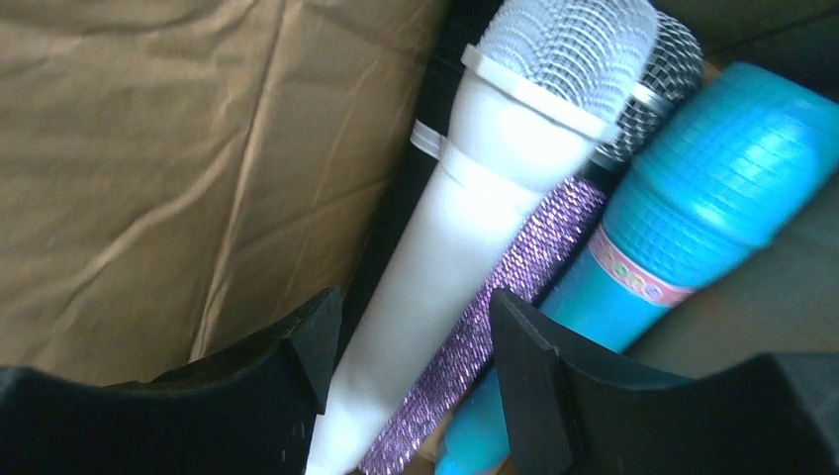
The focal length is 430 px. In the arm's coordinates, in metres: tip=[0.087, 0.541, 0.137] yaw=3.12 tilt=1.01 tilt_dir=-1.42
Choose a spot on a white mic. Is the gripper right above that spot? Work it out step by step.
White mic: at (554, 63)
Going straight down, the gripper lands at: (403, 292)
Offset right in the image ≈ 0.054 m
Offset up in the image ≈ 0.061 m
Image right, in the arm's axes = (cos(yaw), sin(yaw)) = (cos(3.12), sin(3.12)) = (-1.000, 0.022)
Image up, in the arm's axes = (-sin(yaw), cos(yaw)) = (-0.022, -1.000)
Move = offset right × image right + offset up × image up = 0.054 × (-1.000, 0.022) + 0.061 × (-0.022, -1.000) = (-0.055, -0.060) m
New position = tip + move = (0.087, 0.541) + (-0.055, -0.060) = (0.032, 0.481) m
Distance to move = √((-0.055)² + (-0.060)²) = 0.081 m
Lined up (within 0.02 m)? 0.081 ≥ 0.02, so no
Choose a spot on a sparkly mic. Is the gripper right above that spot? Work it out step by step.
Sparkly mic: at (554, 232)
Going straight down, the gripper lands at: (403, 292)
Offset right in the image ≈ 0.055 m
Offset up in the image ≈ 0.022 m
Image right, in the arm's axes = (cos(yaw), sin(yaw)) = (cos(3.12), sin(3.12)) = (-1.000, 0.022)
Image up, in the arm's axes = (-sin(yaw), cos(yaw)) = (-0.022, -1.000)
Move = offset right × image right + offset up × image up = 0.055 × (-1.000, 0.022) + 0.022 × (-0.022, -1.000) = (-0.055, -0.021) m
New position = tip + move = (0.087, 0.541) + (-0.055, -0.021) = (0.032, 0.520) m
Distance to move = √((-0.055)² + (-0.021)²) = 0.059 m
Lined up (within 0.02 m)? 0.059 ≥ 0.02, so no
